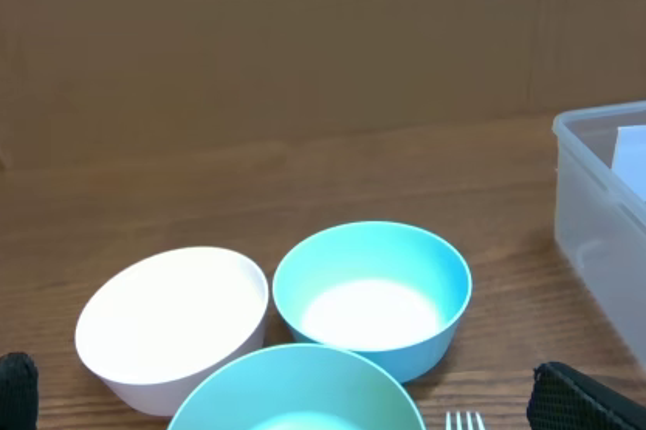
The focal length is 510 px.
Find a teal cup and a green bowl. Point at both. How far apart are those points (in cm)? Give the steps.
Teal cup: pixel (374, 279), depth: about 37.2 cm
Green bowl: pixel (302, 413), depth: about 27.4 cm
Difference across the image: about 8.1 cm
Depth difference = 37.2 - 27.4 = 9.8 cm
Distance = sqrt(difference across the image^2 + depth difference^2) = sqrt(8.1^2 + 9.8^2) = 12.7 cm
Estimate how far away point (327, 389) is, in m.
0.268
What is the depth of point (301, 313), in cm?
34.5
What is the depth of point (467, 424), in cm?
26.5
